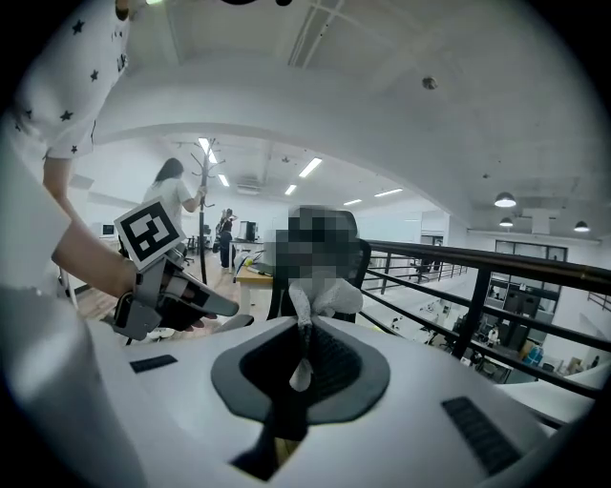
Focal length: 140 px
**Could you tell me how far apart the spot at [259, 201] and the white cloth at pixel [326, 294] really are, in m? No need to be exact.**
About 5.79 meters.

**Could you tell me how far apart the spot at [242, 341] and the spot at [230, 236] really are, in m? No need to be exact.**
About 3.79 meters.

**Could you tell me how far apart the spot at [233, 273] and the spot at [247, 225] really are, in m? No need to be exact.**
About 1.20 meters.

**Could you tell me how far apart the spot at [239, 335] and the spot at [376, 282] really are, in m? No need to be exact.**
About 2.84 meters.

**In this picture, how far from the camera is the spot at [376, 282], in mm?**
Approximately 2486 millimeters.

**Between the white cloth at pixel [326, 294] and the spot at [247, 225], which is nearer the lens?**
I'd say the white cloth at pixel [326, 294].

